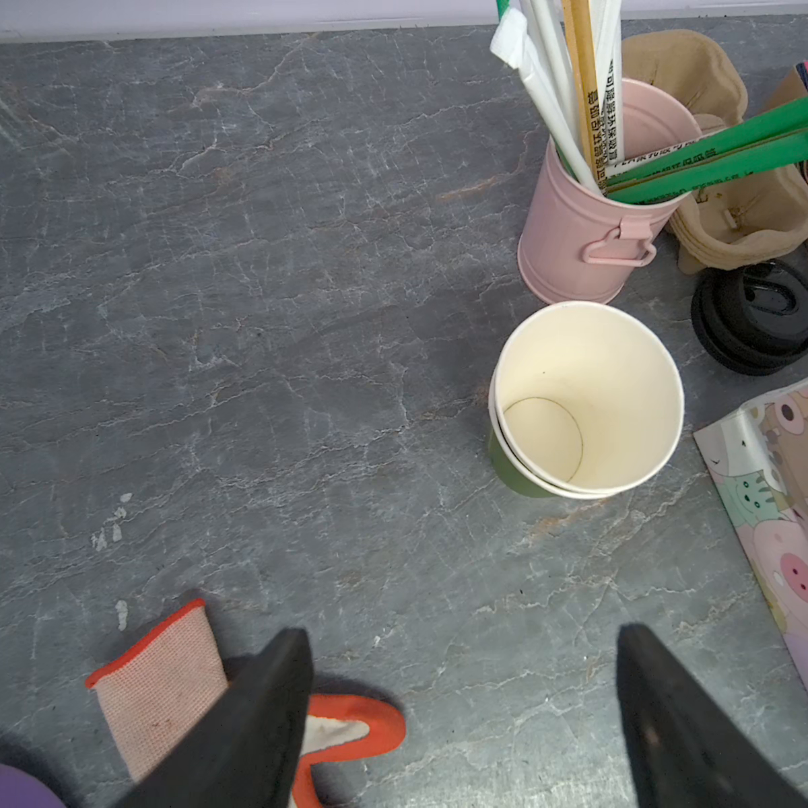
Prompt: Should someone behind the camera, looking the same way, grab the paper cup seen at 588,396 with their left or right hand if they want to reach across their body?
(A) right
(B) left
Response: (B) left

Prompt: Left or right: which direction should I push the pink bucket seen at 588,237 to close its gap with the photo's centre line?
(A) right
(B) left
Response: (B) left

